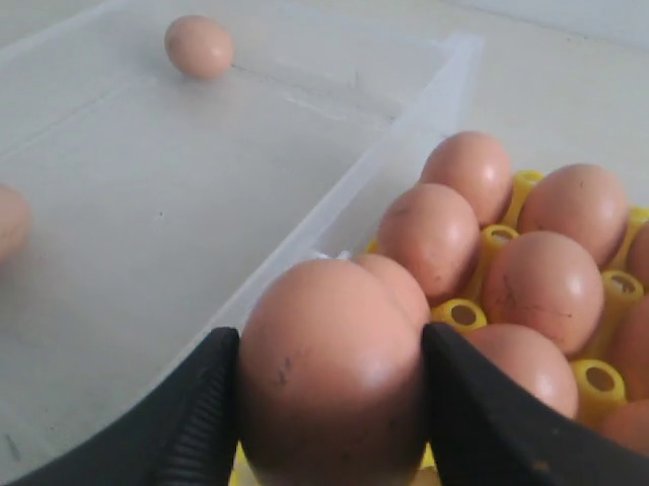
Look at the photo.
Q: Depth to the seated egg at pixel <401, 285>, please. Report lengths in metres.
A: 0.170 meters
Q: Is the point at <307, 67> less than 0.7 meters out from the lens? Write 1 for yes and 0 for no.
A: 1
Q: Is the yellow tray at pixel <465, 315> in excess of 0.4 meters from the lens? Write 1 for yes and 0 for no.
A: 0
